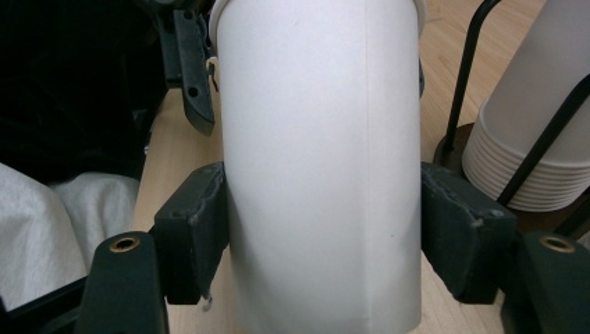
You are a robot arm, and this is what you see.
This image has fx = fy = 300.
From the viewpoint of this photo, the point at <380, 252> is 3 in away.
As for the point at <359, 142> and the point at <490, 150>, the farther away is the point at <490, 150>.
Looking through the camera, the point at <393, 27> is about 3 in away.
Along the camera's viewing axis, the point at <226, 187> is 3 in out.
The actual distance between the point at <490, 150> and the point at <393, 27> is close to 6 in.
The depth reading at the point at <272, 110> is 3 in.
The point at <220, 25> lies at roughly 3 in from the camera.
